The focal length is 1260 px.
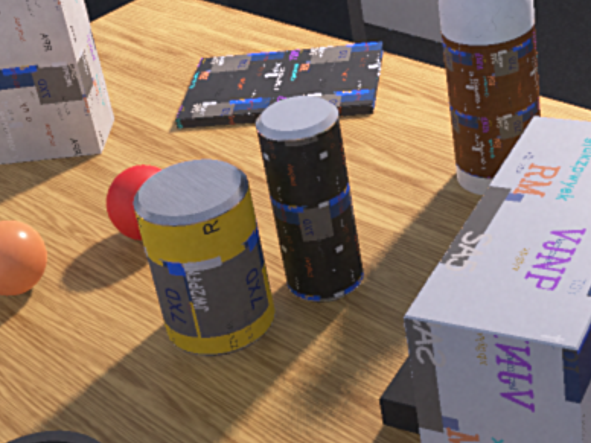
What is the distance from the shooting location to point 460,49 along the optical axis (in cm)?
87.1

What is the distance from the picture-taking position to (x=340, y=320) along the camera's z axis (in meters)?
0.834

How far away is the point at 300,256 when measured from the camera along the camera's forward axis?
2.722ft

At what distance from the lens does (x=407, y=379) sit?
29.24 inches

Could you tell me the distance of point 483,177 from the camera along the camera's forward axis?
0.922 m

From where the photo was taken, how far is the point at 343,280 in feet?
2.762

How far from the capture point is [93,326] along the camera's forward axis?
34.23 inches

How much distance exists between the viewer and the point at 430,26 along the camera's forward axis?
2.688 metres

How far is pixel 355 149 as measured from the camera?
1015mm
